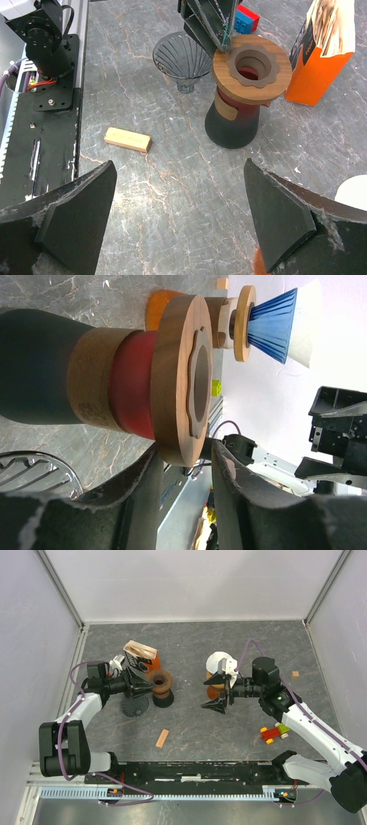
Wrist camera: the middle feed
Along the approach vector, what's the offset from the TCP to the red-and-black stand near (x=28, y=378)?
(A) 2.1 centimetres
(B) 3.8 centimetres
B
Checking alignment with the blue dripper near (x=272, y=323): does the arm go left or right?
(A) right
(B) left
A
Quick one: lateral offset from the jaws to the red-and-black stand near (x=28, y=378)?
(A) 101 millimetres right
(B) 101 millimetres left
B
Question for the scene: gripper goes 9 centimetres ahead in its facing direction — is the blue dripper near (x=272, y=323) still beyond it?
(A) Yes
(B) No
A
